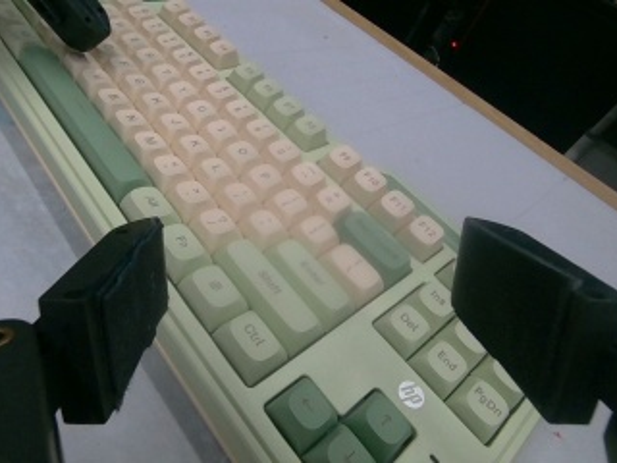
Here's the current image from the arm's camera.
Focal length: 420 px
- To grasp the Ctrl key located at 247,342, what opening width is needed? (Unit: centimetres)
- 1.6 cm
- Checking: how far is the keyboard located at 332,367 from my camera right now? (Unit: centimetres)
- 15.2 cm
- The green space bar located at 116,168 and the Ctrl key located at 247,342: which is further from the camera?
- the green space bar
